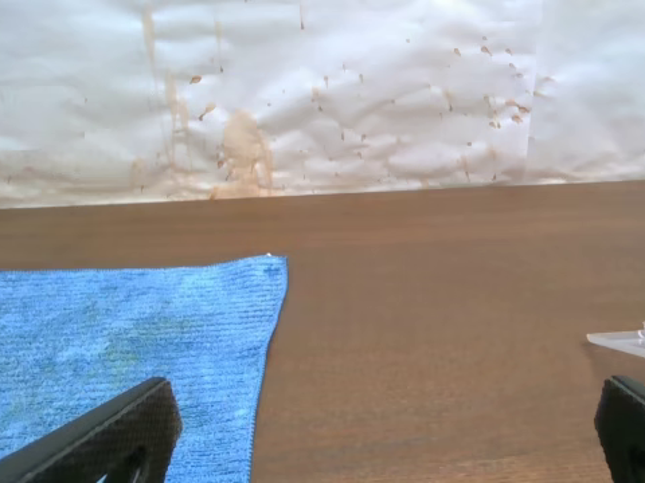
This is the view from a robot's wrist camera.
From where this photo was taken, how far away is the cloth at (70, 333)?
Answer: From the viewpoint of this photo, the cloth at (70, 333) is 14.4 inches away.
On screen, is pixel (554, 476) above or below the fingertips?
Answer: In the image, pixel (554, 476) is below the fingertips.
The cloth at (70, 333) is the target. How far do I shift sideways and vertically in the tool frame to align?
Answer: To center the cloth at (70, 333) on the tool axis, the gripper moves 10.8 inches left and 6.2 inches down.
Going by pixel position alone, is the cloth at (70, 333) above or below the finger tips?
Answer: The cloth at (70, 333) appears above the finger tips in the image.
